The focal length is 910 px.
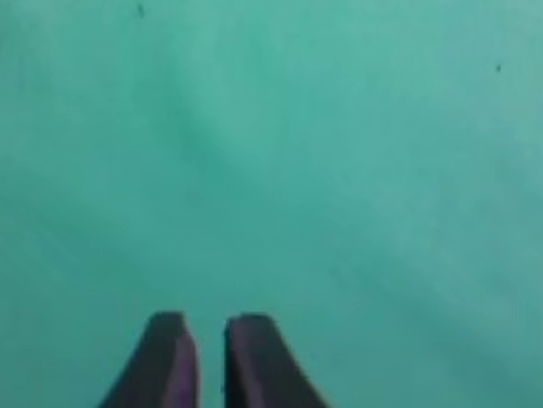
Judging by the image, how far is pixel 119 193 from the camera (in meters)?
0.300

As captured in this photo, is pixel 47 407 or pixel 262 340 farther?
pixel 47 407

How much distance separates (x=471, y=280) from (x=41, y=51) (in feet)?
0.526

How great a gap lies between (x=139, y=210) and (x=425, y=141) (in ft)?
0.316

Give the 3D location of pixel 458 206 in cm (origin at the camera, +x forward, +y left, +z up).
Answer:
(30.1, -6.0, -0.1)

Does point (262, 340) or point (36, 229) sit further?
point (36, 229)

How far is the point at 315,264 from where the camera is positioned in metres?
0.299

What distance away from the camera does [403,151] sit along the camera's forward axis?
11.87 inches

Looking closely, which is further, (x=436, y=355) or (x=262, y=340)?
(x=436, y=355)

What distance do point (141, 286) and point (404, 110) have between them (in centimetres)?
10.4

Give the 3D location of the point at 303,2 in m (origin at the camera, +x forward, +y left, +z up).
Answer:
(0.304, -0.011, 0.068)

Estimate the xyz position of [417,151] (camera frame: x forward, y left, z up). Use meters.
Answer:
(0.302, -0.048, 0.017)

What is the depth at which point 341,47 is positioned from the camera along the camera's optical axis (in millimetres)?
304

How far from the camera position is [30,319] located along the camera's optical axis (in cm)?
29.7

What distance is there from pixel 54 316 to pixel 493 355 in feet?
0.459

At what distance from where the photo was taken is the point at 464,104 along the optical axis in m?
0.303

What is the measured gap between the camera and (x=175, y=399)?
0.094 metres

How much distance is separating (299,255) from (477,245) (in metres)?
0.057

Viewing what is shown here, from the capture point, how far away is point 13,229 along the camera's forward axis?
0.299 metres

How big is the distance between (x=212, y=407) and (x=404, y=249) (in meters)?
0.079

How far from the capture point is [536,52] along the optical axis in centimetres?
30.4
